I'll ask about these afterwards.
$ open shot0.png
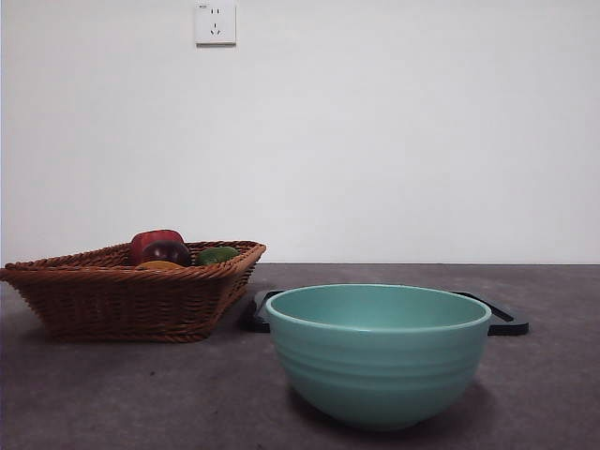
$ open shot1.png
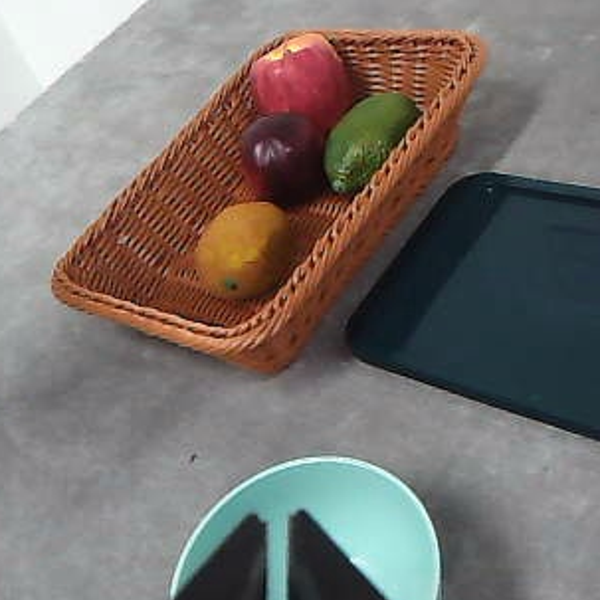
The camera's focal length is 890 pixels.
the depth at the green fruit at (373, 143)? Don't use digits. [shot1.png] five hundred sixty-seven millimetres
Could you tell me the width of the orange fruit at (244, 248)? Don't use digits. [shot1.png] fifty-nine millimetres
